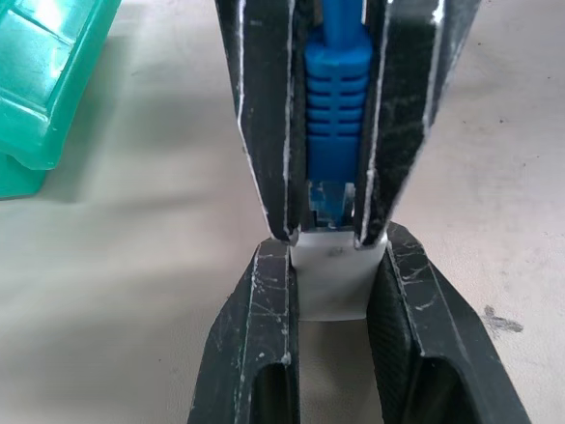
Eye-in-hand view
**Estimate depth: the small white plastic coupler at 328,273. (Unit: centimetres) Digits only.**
7.6

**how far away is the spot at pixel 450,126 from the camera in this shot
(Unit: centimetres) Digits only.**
12.0

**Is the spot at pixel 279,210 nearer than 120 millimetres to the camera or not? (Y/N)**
Y.

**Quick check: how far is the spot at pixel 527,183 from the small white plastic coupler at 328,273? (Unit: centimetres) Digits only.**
6.9

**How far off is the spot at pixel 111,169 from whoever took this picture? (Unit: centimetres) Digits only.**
12.7

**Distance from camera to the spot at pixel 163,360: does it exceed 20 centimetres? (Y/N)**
N.

